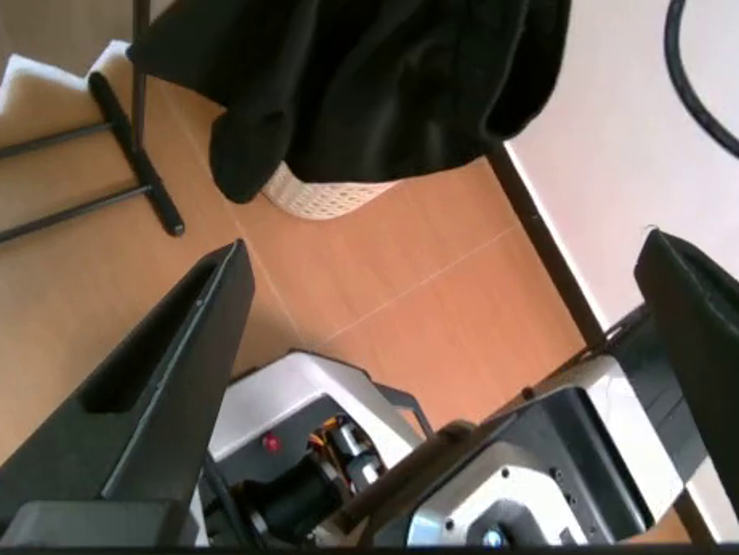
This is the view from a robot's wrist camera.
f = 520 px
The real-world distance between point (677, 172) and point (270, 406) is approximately 3.5 ft.
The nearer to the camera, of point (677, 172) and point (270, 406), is point (270, 406).
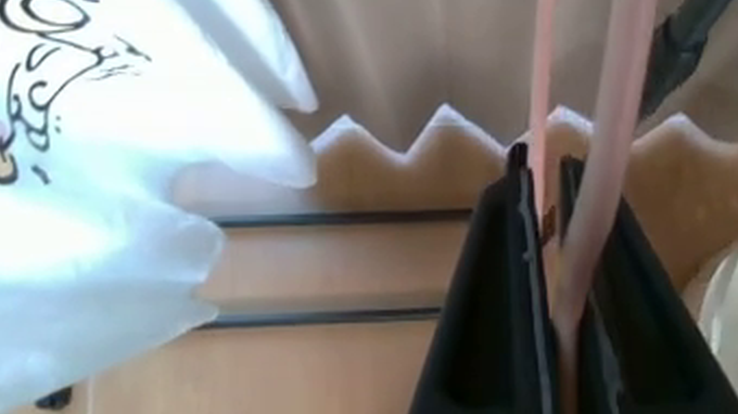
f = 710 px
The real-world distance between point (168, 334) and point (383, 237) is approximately 1.6 ft.
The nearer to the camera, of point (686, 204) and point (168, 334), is point (168, 334).
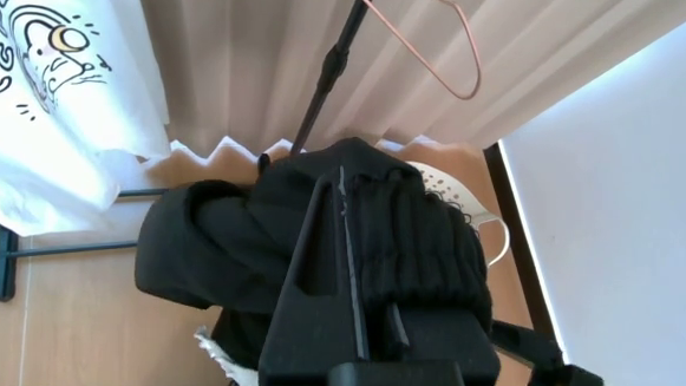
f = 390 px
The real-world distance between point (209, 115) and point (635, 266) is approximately 4.3 ft.
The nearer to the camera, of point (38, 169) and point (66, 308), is point (38, 169).
